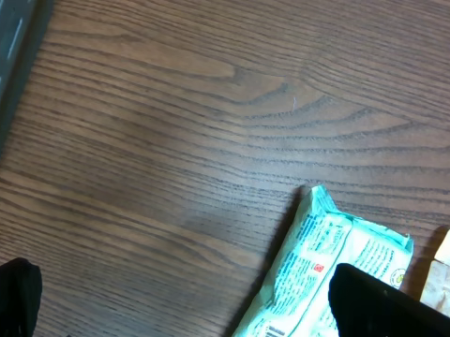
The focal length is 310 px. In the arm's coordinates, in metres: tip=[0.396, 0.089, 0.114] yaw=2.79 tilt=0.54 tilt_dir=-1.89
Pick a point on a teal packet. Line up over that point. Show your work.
Teal packet: pixel (332, 238)
Spot straight below the gripper: (182, 231)
Error right in the image ≈ 0.090 m
Error up in the image ≈ 0.000 m
Image right, in the arm's axes = (cos(yaw), sin(yaw)) = (cos(2.79), sin(2.79)) = (-0.939, 0.344)
Image up, in the arm's axes = (-sin(yaw), cos(yaw)) = (-0.344, -0.939)
Move = error right × image right + error up × image up = 0.090 × (-0.939, 0.344) + 0.000 × (-0.344, -0.939) = (-0.085, 0.031) m
Target = tip + move = (0.396, 0.089) + (-0.085, 0.031) = (0.311, 0.120) m
Length of the move = √((-0.085)² + 0.031²) = 0.090 m
Lined up before moving (within 0.02 m)? 0.090 ≥ 0.02, so no
